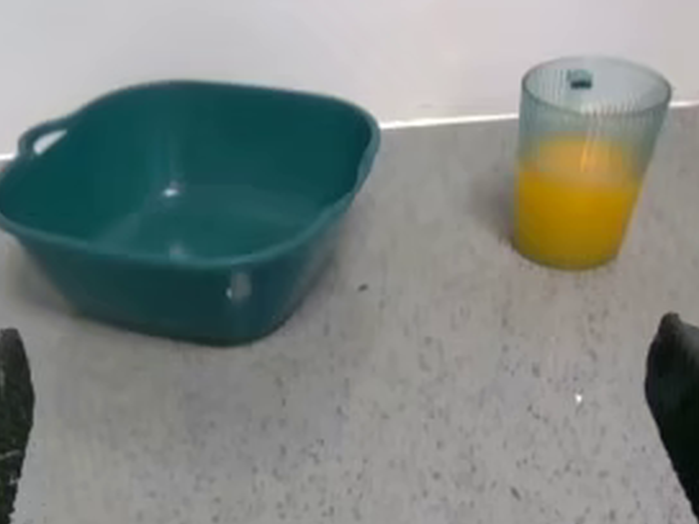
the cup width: 71 mm
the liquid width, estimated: 68 mm
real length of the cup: 129 mm
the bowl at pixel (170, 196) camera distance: 601 mm
